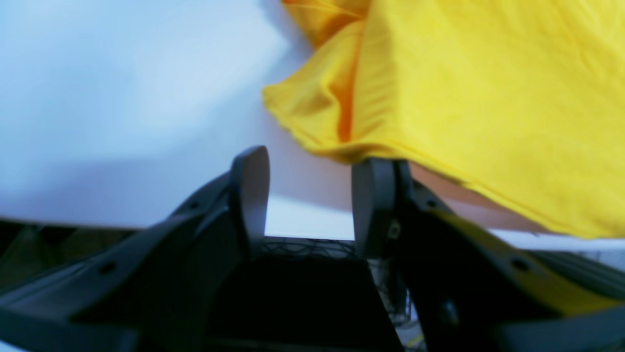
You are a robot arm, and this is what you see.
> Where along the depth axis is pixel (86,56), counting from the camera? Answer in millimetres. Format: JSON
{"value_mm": 195}
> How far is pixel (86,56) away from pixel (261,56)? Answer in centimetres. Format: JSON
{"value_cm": 13.4}
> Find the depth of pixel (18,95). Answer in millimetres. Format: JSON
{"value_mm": 203}
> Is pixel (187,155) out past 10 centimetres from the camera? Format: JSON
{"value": true}
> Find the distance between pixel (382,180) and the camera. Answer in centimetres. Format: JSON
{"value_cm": 8.7}
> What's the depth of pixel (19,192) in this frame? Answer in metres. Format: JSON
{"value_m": 0.208}
